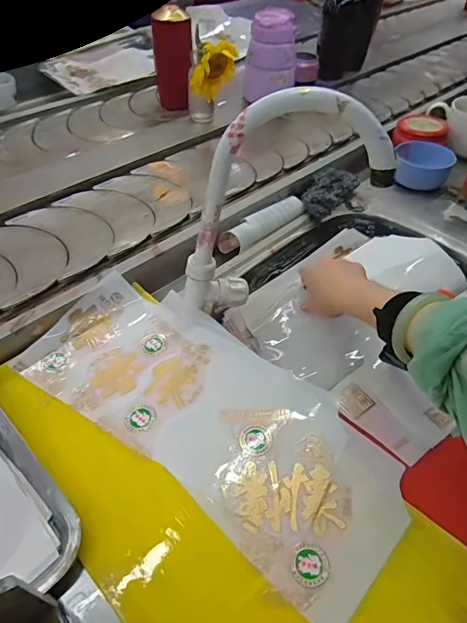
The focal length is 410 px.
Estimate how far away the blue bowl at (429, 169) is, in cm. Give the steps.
Edge pixels: (396, 160), (456, 160)
True size ≈ 11.6 cm
Size in pixels = 456 - 396 = 60 px
Distance from the camera = focal length × true size / size in pixels = 410 × 11.6 / 60 = 79.3 cm
